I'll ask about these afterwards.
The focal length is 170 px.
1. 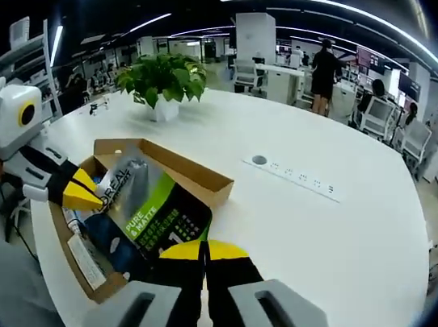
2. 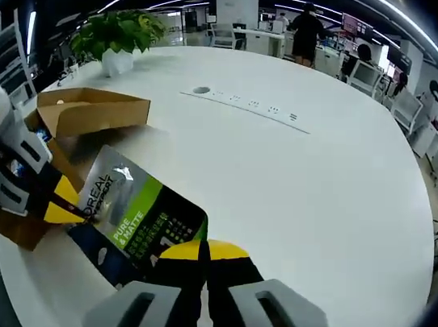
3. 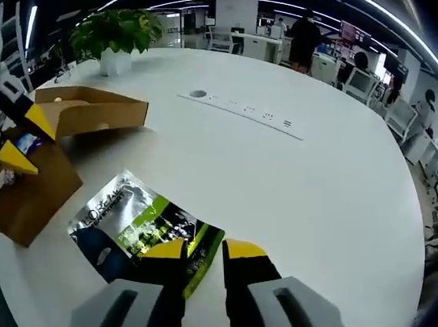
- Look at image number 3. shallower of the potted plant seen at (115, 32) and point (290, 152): Point (290, 152).
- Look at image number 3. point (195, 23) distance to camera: 4078 mm.
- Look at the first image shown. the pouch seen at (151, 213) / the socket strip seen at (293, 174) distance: 367 mm.
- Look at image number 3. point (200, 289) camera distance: 124 mm.
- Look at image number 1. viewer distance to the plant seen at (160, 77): 534 mm.
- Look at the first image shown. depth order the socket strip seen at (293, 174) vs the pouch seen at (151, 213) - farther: The socket strip.
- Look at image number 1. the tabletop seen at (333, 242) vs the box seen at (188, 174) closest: The tabletop.
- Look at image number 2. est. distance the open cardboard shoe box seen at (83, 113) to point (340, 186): 344 mm.
